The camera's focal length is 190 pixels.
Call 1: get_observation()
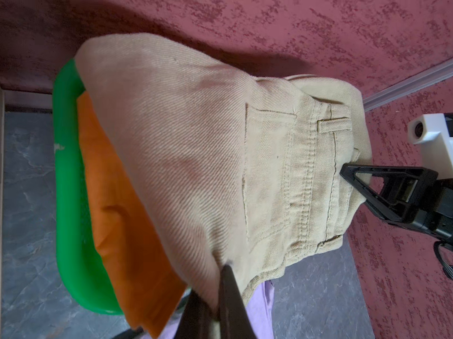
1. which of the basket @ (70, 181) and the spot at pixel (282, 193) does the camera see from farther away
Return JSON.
{"answer": "spot at pixel (282, 193)"}
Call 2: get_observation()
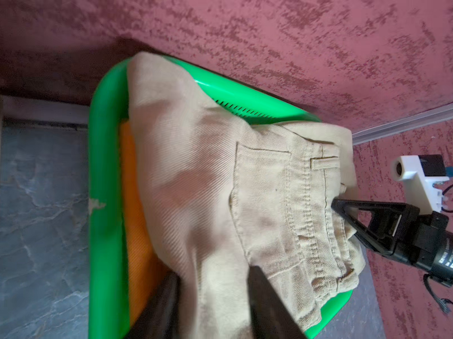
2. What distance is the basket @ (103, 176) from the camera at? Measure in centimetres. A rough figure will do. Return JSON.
{"answer_cm": 11}
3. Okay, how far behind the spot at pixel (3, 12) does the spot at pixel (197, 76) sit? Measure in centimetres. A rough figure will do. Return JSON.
{"answer_cm": 7}
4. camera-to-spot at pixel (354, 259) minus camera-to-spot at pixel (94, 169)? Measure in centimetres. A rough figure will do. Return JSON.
{"answer_cm": 19}
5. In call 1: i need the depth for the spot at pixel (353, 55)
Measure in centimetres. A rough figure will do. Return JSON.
{"answer_cm": 37}
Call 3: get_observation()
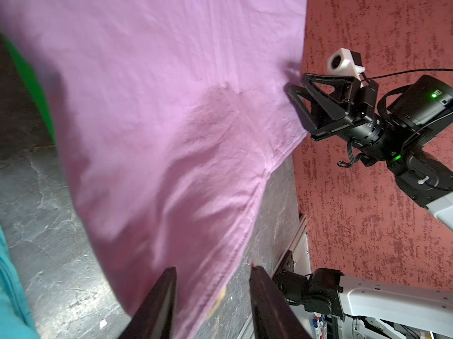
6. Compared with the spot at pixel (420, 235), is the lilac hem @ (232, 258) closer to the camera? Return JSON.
{"answer": true}
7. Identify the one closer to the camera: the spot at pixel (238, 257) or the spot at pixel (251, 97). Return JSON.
{"answer": "spot at pixel (238, 257)"}
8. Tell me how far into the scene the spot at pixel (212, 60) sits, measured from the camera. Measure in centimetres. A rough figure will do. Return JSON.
{"answer_cm": 18}
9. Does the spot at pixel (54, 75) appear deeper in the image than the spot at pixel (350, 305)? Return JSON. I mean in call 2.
{"answer": false}
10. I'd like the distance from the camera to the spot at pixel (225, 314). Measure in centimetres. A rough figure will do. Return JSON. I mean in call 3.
{"answer_cm": 34}
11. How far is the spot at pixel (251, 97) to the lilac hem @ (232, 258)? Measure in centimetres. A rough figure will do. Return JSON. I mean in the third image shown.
{"answer_cm": 19}
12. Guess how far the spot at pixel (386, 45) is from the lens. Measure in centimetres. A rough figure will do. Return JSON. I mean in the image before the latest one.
{"answer_cm": 22}
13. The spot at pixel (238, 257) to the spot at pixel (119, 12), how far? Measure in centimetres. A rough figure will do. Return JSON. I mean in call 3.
{"answer_cm": 14}
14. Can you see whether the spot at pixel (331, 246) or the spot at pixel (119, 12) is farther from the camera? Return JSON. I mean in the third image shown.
{"answer": "spot at pixel (331, 246)"}
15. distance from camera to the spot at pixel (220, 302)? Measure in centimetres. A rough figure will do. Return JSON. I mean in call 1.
{"answer_cm": 7}
